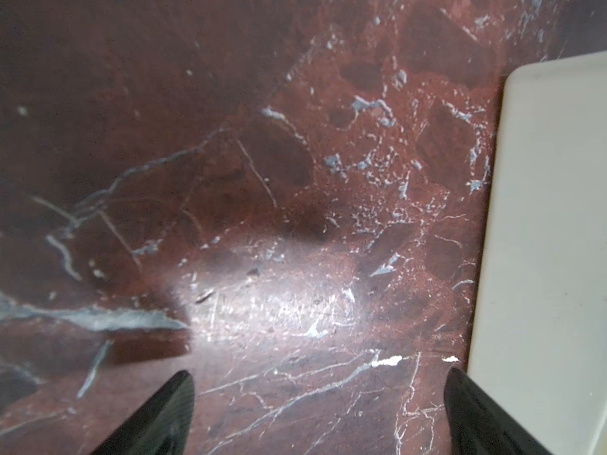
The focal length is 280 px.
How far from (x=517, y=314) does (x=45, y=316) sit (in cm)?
19.1

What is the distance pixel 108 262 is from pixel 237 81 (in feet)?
0.21

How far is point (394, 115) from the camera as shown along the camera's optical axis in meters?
0.11

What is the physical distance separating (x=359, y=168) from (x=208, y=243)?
0.206ft

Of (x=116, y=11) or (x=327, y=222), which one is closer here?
(x=116, y=11)

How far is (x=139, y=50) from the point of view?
0.252 ft

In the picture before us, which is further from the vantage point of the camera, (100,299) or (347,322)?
(347,322)

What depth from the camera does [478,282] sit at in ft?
0.53

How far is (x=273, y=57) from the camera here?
0.291ft

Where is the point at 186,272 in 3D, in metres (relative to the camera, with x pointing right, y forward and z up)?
(-0.040, 0.100, -0.014)

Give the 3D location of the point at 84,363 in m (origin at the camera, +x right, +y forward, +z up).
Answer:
(-0.071, 0.097, -0.042)

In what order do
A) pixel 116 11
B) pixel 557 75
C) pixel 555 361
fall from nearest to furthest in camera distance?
pixel 116 11 → pixel 557 75 → pixel 555 361

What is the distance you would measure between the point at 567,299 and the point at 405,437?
12.9 centimetres

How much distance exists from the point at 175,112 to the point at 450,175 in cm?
11.7

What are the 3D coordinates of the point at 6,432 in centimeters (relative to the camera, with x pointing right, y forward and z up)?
(-9.3, 9.5, -6.0)

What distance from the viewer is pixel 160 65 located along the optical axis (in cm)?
7.9

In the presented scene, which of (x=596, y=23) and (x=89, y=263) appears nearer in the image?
(x=89, y=263)

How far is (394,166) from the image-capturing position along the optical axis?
117 millimetres

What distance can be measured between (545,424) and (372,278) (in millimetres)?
108

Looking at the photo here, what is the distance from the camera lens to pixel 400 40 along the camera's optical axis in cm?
10.2

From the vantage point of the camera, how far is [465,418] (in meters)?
0.08

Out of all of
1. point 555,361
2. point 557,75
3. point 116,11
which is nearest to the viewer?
point 116,11

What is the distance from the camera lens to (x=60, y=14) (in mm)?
70
